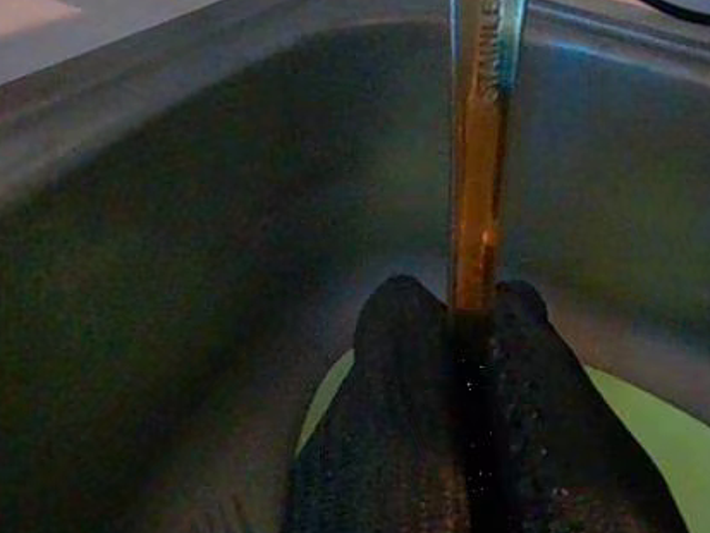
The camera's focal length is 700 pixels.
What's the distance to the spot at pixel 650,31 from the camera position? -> Roughly 334 mm.
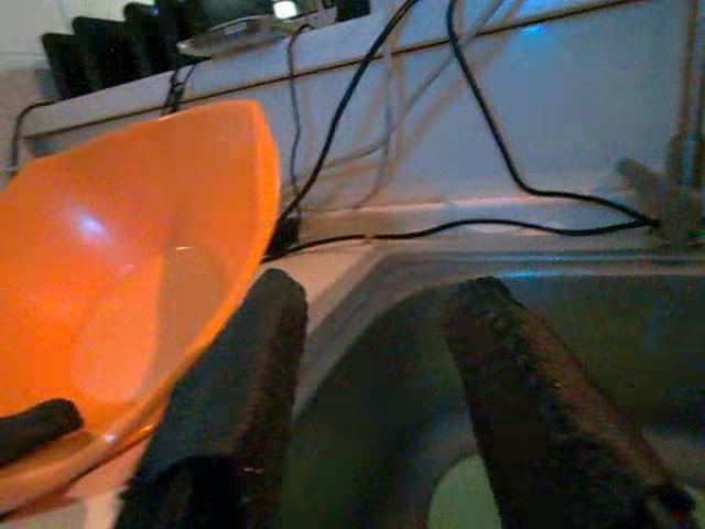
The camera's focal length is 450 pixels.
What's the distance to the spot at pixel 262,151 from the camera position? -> Roughly 186 mm.
